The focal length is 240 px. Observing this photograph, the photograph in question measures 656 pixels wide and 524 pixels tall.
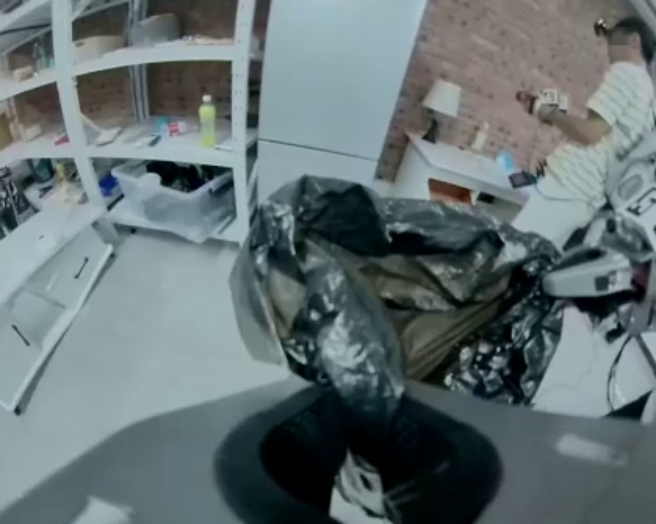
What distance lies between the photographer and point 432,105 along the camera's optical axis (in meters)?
1.114

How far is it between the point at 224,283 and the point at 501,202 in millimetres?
2002

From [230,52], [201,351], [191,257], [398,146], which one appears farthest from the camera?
[398,146]

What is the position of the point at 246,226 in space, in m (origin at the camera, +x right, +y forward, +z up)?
(-0.421, 1.184, 0.185)

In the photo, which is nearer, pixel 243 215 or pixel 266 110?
pixel 266 110

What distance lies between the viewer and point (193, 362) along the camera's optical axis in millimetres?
919

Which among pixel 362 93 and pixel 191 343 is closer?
pixel 362 93

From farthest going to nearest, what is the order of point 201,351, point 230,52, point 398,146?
point 398,146
point 201,351
point 230,52

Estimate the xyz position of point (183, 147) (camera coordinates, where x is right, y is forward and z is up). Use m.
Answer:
(-0.663, 0.932, 0.516)

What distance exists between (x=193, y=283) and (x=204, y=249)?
258 mm

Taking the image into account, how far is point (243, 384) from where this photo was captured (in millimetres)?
904

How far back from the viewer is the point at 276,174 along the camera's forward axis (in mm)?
1029

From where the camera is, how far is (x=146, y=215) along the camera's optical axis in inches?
45.26

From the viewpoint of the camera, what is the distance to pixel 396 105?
4.172 ft

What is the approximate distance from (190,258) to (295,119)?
96.7cm

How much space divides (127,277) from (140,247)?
0.775ft

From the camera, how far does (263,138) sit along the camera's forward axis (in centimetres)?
91.3

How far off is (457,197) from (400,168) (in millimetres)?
463

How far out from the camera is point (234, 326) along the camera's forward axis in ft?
3.504

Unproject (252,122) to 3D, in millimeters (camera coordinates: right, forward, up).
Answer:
(-454, 1252, 821)

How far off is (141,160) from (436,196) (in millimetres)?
1667

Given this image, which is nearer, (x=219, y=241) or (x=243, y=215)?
(x=243, y=215)

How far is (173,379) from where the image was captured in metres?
0.848
